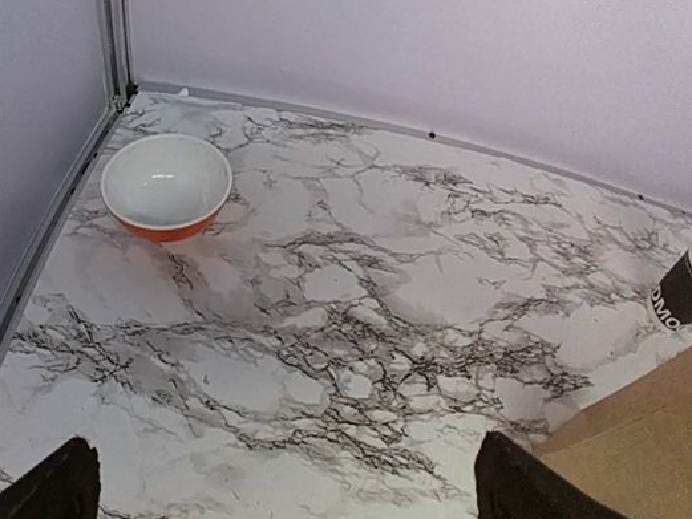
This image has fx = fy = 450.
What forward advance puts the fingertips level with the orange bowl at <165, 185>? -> 0.339 metres
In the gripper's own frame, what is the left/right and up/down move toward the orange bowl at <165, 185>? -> left 0.114 metres, then down 0.046 metres
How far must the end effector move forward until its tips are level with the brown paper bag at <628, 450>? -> 0.058 metres
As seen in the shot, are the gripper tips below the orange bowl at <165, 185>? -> yes
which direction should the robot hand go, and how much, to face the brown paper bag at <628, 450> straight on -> right 0.208 metres, then down 0.113 metres
